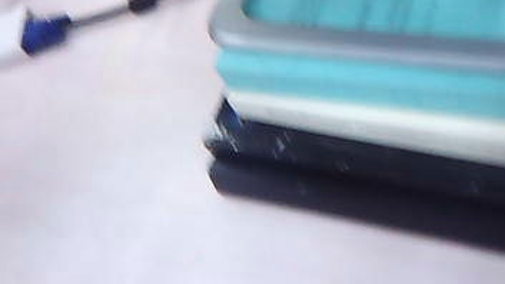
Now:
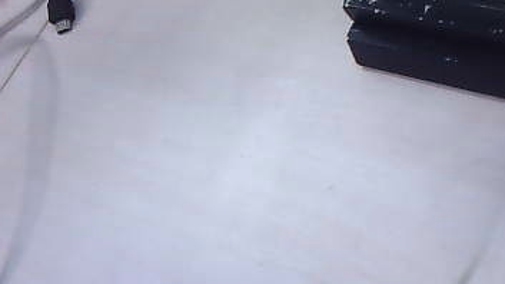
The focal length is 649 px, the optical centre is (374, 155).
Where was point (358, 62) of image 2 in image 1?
[219, 191]
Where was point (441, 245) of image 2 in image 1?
out of view
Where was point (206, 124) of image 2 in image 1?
[66, 258]
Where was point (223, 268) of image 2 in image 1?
out of view
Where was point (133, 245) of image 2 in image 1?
out of view
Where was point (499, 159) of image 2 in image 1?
[351, 279]
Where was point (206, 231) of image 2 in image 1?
out of view
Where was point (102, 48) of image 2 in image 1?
out of view
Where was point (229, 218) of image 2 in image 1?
out of view
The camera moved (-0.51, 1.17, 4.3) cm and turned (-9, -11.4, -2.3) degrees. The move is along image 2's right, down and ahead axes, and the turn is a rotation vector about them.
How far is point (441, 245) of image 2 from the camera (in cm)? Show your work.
Same point in image 1: out of view, so can't triangulate
Depth by eye ≈ 35.2 cm
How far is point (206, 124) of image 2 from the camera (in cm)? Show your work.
Same point in image 1: (66, 258)
Lens distortion: small
Corrected for the turn = (66, 258) rotated by (9, 11.4, 2.3) degrees = (213, 142)
Shift in y = 142 - 124 = 18 px
Pixels from centre = 142 - 155 = -13 px
Depth = (focal length · move down - pixels from centre · move ahead) / shift = (649 · 1.17 - (-13) · 4.3) / 18 = (759.33 - (-55.9)) / 18 = 815.23 / 18 = 45.3 cm
